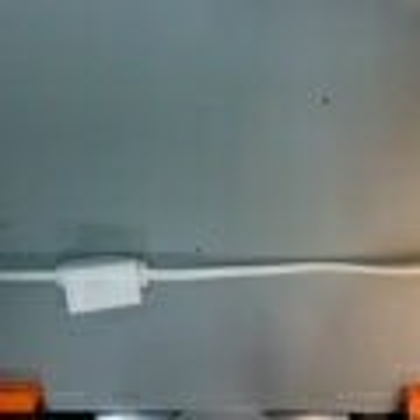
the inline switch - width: 3.3 centimetres
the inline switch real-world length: 4.9 centimetres
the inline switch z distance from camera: 32.8 centimetres
